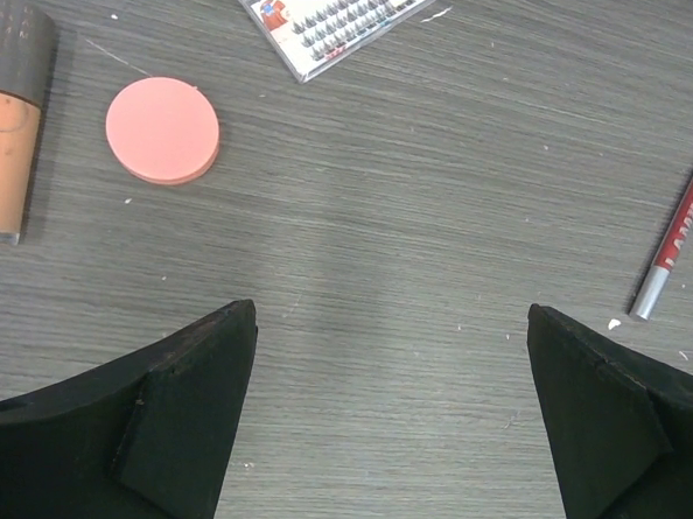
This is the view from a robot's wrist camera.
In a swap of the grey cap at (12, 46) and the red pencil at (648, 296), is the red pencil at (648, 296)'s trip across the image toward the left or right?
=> left
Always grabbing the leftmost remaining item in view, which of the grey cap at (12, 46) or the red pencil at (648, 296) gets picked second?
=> the red pencil
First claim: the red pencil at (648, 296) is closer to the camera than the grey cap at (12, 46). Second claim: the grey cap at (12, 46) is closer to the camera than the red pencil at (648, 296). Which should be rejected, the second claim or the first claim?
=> the first claim
